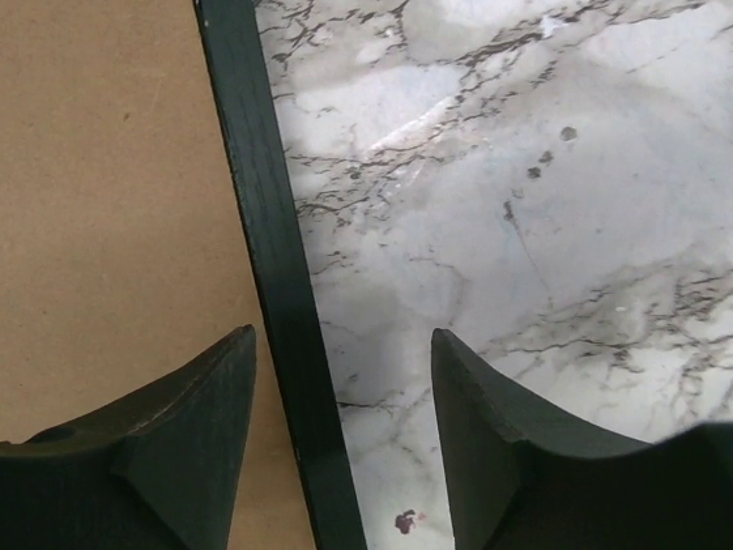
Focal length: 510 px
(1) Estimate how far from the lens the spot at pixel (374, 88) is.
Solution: roughly 0.171 metres
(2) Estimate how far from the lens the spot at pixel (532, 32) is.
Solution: roughly 0.176 metres
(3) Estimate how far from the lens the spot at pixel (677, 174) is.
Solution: roughly 0.191 metres
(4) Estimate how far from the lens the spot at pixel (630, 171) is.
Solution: roughly 0.188 metres
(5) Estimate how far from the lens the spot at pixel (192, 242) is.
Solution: roughly 0.161 metres
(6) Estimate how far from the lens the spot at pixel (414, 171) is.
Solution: roughly 0.176 metres
